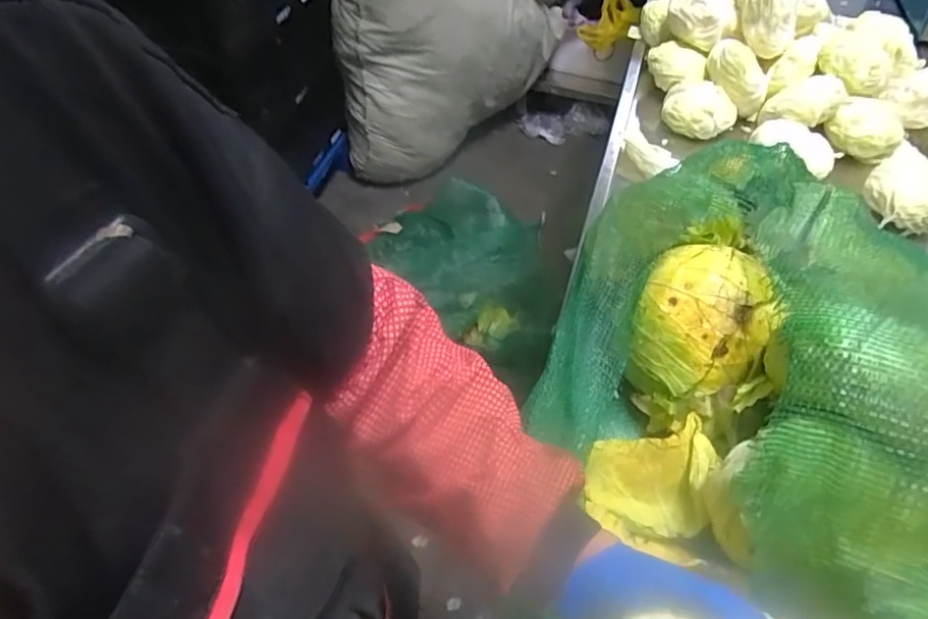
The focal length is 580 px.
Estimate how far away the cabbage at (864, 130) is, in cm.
101.8
